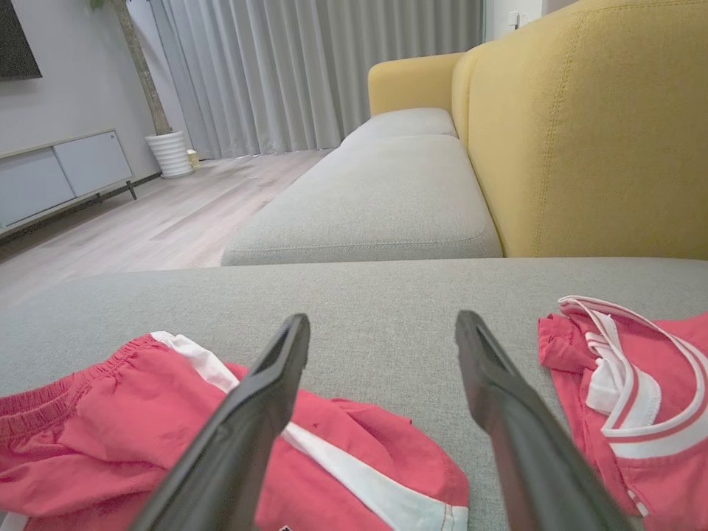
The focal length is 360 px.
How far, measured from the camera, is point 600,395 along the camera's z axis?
0.732 feet

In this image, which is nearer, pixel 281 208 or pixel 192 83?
pixel 281 208

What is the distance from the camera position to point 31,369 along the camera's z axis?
1.253 ft

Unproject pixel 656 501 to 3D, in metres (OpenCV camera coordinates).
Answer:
(0.159, 0.124, 0.166)

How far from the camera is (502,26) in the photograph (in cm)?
232.3

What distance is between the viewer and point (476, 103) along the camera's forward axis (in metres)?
1.228

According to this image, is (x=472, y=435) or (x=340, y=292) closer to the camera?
(x=472, y=435)

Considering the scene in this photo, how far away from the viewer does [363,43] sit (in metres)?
3.449

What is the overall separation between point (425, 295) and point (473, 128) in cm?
107.3

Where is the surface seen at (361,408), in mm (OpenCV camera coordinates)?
(5, 97, 238)

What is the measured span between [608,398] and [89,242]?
8.086 ft

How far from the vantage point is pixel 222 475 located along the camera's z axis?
62 millimetres

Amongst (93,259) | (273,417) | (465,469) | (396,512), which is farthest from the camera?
(93,259)

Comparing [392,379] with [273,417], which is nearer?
[273,417]

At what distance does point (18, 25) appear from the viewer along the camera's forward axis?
235.0cm

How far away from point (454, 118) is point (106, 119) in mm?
2762

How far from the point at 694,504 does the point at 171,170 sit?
3947 millimetres

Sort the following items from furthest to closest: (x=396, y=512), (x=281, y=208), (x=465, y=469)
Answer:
1. (x=281, y=208)
2. (x=465, y=469)
3. (x=396, y=512)

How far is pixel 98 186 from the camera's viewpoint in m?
2.571

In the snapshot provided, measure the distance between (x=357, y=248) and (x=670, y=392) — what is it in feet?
1.703

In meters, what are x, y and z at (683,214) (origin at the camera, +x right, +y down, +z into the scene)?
(0.474, -0.075, 0.489)

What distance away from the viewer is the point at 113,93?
10.361 ft

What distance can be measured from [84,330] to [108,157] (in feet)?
8.995
